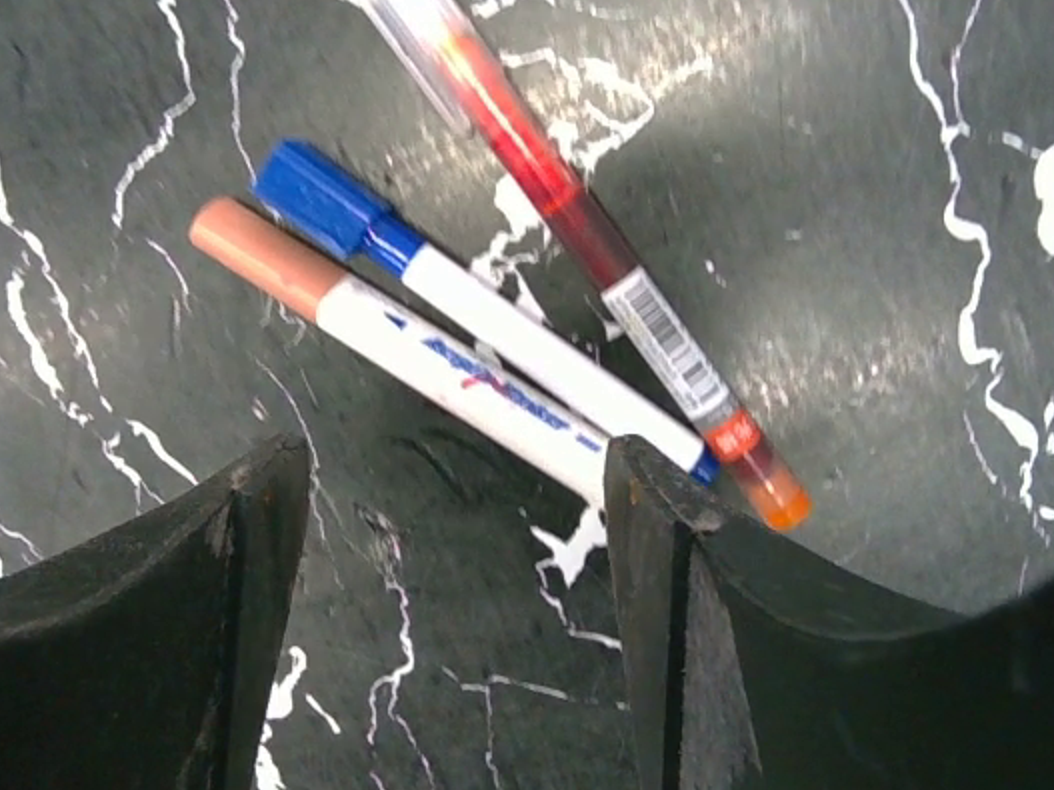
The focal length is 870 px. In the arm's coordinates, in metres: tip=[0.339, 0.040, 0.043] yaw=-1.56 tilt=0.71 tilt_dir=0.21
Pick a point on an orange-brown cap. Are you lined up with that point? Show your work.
Orange-brown cap: at (257, 251)
Spot straight below the gripper: (476, 420)
Error right in the image ≈ -0.043 m
Error up in the image ≈ 0.033 m
Image right, in the arm's axes = (cos(yaw), sin(yaw)) = (cos(-1.56), sin(-1.56)) = (0.011, -1.000)
Image up, in the arm's axes = (-sin(yaw), cos(yaw)) = (1.000, 0.011)
Move = error right × image right + error up × image up = -0.043 × (0.011, -1.000) + 0.033 × (1.000, 0.011) = (0.033, 0.043) m
Goal = tip + move = (0.339, 0.040) + (0.033, 0.043) = (0.372, 0.083) m
Distance to move = √(0.033² + 0.043²) = 0.054 m
Lined up (within 0.02 m)? 0.054 ≥ 0.02, so no
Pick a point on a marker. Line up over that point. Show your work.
Marker: at (529, 423)
Spot straight below the gripper: (476, 420)
Error right in the image ≈ 0.010 m
Error up in the image ≈ 0.000 m
Image right, in the arm's axes = (cos(yaw), sin(yaw)) = (cos(-1.56), sin(-1.56)) = (0.011, -1.000)
Image up, in the arm's axes = (-sin(yaw), cos(yaw)) = (1.000, 0.011)
Move = error right × image right + error up × image up = 0.010 × (0.011, -1.000) + 0.000 × (1.000, 0.011) = (0.000, -0.010) m
Goal = tip + move = (0.339, 0.040) + (0.000, -0.010) = (0.339, 0.030) m
Distance to move = √(0.000² + (-0.010)²) = 0.010 m
Lined up before moving (within 0.02 m)? 0.010 < 0.02, so yes
